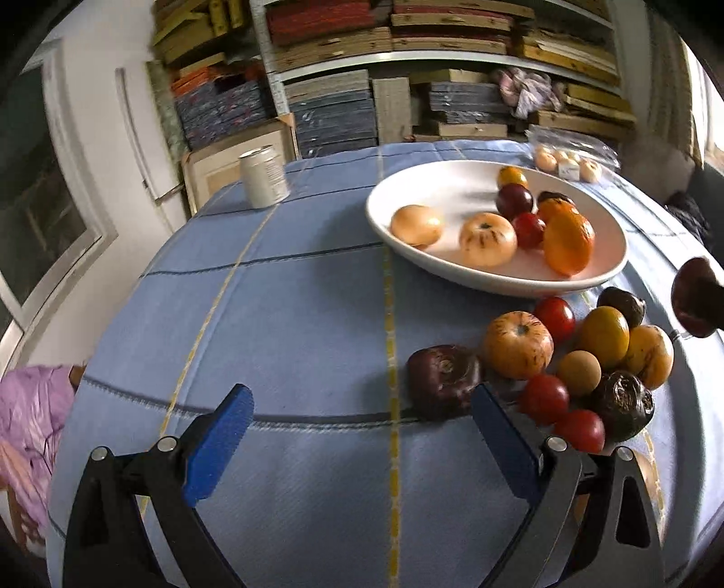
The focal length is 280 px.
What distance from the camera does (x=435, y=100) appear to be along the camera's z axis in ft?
3.218

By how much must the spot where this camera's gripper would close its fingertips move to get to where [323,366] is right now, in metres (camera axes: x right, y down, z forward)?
(-0.025, 0.002, 0.039)

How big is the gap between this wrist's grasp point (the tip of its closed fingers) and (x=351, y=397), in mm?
27

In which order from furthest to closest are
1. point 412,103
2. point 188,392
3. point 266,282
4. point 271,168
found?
1. point 412,103
2. point 271,168
3. point 266,282
4. point 188,392

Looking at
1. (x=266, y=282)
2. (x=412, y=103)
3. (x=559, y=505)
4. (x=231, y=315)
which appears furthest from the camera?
(x=412, y=103)

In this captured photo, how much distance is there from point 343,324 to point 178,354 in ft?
0.473

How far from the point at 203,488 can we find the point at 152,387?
0.547 feet

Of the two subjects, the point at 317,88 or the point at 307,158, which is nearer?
the point at 317,88

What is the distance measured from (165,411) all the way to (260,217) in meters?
0.287

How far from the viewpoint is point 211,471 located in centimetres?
6.7

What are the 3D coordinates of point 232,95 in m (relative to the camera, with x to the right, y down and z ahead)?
(-0.673, -1.088, 0.995)

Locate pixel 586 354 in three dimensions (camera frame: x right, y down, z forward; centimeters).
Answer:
(12.1, 2.5, 11.4)

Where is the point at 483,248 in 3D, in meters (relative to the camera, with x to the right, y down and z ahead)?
(0.081, -0.040, 0.175)

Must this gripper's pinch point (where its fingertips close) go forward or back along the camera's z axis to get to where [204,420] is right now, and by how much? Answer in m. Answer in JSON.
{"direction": "back", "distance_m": 0.053}

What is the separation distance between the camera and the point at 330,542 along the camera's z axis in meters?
0.094

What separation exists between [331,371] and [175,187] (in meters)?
1.545

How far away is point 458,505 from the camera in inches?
3.91

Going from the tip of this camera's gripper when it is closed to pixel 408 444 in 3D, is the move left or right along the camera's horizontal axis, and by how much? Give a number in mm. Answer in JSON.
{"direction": "right", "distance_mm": 23}

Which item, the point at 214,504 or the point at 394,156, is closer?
the point at 214,504

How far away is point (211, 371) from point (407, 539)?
0.548 ft

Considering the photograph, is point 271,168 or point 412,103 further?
point 412,103

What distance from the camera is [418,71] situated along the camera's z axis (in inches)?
37.59

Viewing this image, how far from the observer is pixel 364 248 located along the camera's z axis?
255 millimetres

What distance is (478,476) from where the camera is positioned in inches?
4.23

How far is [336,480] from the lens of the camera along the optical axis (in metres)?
0.118

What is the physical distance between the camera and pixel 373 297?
0.675 ft

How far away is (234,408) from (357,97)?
136.5 centimetres
